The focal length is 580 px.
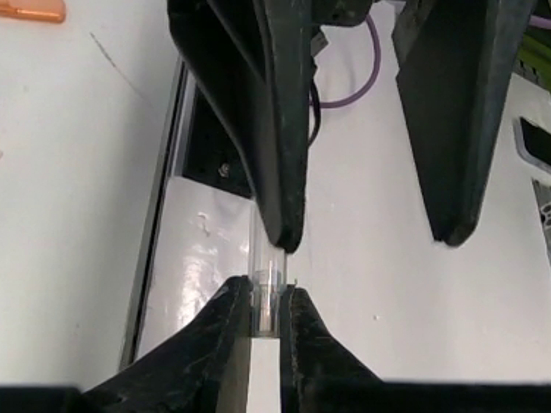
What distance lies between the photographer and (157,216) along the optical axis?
0.491 metres

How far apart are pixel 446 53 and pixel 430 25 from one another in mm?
13

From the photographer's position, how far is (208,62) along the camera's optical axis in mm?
157

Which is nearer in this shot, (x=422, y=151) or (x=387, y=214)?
(x=422, y=151)

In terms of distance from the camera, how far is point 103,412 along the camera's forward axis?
1.62 inches

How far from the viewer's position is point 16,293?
40.3 cm

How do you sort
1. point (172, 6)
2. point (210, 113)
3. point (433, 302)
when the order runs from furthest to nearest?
point (433, 302) → point (210, 113) → point (172, 6)

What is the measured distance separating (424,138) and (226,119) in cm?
5.2

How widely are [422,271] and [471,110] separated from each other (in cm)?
50.6

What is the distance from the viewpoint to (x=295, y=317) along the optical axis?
113mm

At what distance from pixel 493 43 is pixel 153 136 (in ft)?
1.402

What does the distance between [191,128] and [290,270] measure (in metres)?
0.160

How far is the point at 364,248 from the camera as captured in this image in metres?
0.588

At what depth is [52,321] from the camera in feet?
1.332

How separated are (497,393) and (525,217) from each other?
79.0 cm

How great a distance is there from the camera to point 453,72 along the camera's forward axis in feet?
0.456

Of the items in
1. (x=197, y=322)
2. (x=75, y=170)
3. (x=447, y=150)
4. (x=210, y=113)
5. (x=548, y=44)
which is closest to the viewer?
(x=197, y=322)

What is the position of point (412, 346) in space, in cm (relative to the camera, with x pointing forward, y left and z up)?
(56.0, -13.5, -13.8)

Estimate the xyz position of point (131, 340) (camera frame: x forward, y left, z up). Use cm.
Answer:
(42.6, 10.7, -10.0)

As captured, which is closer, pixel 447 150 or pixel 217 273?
pixel 447 150

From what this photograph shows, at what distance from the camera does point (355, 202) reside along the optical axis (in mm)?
613

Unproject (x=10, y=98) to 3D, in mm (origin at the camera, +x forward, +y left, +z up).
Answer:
(473, 214, 87)
